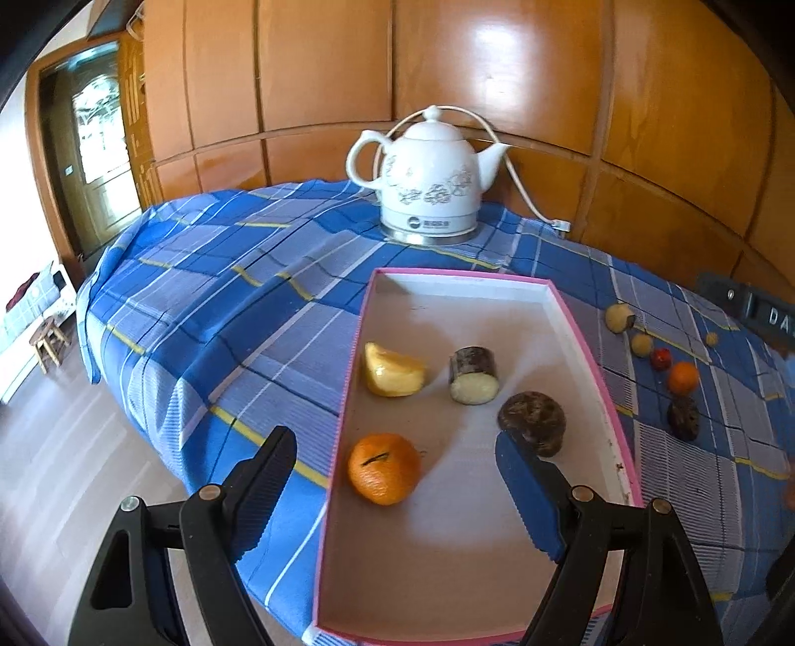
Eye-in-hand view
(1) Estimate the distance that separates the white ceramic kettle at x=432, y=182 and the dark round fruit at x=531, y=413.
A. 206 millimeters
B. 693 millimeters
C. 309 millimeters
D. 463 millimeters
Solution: C
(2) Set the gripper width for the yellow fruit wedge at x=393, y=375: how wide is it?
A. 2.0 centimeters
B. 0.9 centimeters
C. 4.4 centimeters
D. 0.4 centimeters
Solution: C
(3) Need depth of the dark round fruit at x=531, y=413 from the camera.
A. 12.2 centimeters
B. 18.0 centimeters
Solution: B
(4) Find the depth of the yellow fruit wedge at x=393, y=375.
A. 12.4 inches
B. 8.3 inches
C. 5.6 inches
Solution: B
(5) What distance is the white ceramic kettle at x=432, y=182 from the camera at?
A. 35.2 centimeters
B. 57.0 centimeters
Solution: A
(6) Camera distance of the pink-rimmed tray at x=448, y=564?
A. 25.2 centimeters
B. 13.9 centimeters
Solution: B
